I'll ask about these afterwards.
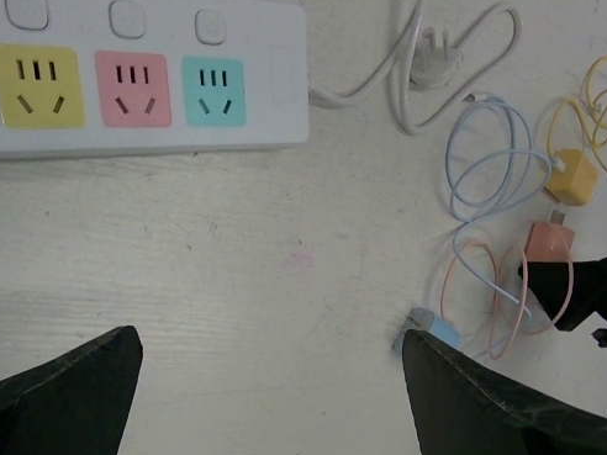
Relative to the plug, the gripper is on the left.
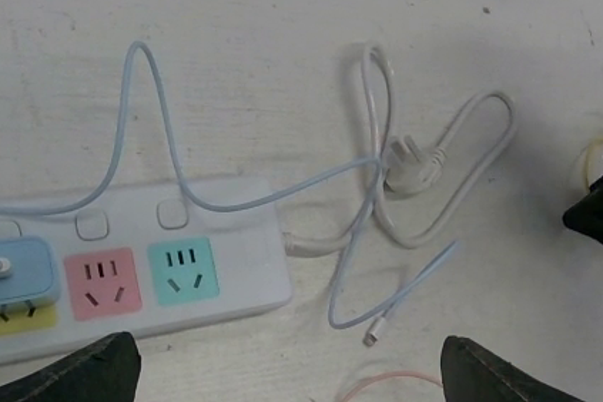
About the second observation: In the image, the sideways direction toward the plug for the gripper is right.
